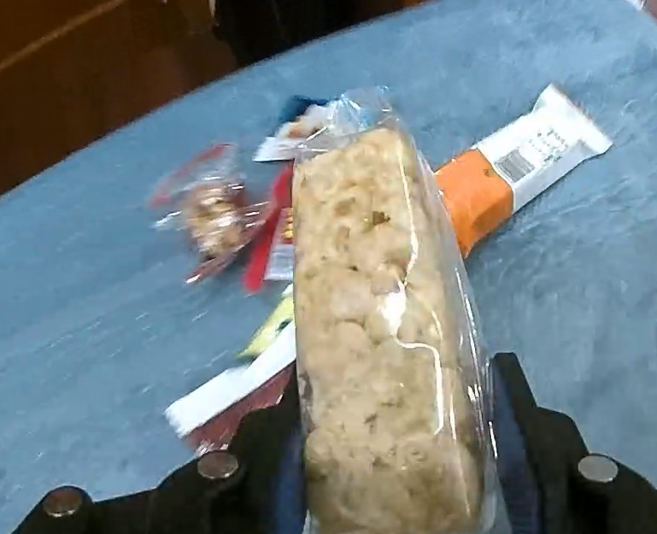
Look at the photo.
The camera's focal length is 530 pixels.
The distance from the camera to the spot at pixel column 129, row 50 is 52.5 inches.
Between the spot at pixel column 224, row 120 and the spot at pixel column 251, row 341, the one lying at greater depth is the spot at pixel column 224, row 120.
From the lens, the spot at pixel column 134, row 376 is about 10.5 inches away.
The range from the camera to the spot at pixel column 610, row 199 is 10.3 inches.
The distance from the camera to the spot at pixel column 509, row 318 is 9.7 inches.
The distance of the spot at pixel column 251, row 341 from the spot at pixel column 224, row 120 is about 5.8 inches.
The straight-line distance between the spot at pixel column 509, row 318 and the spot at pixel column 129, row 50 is 55.9 inches.
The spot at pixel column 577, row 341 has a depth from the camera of 9.3 inches.
